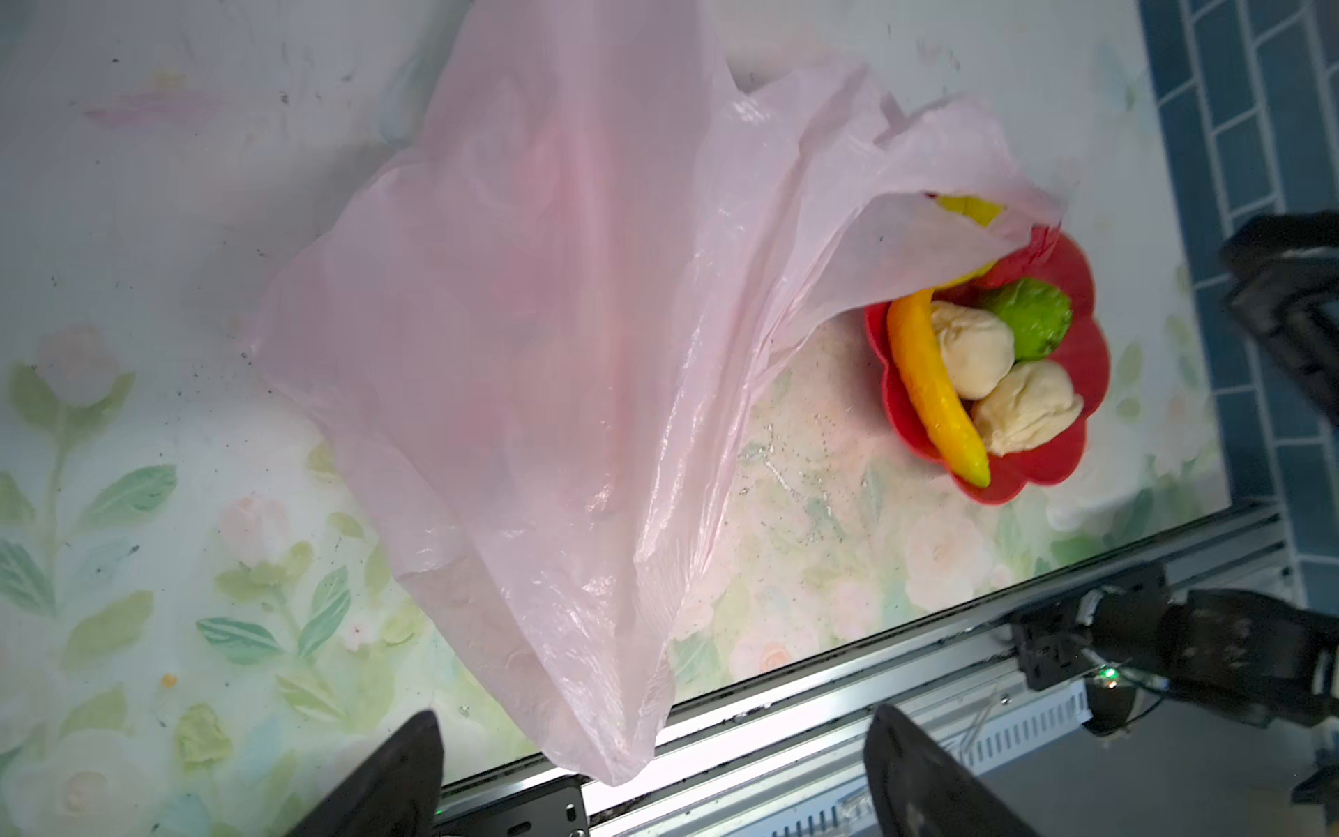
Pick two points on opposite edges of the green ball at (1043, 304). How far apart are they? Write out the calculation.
Real size: about 5.0 cm
Opposite edges: (1010, 328), (1062, 291)
Apparent size = sqrt((1062 - 1010)^2 + (328 - 291)^2) = 64 px
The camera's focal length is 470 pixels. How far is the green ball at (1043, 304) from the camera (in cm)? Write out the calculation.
Distance = focal length * real size / apparent size = 470 * 5.0 / 64 = 36.7 cm
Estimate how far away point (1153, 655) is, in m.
0.381
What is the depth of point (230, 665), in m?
0.294
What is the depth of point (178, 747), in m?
0.285
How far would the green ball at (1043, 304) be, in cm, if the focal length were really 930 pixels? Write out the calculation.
Distance = focal length * real size / apparent size = 930 * 5.0 / 64 = 72.7 cm
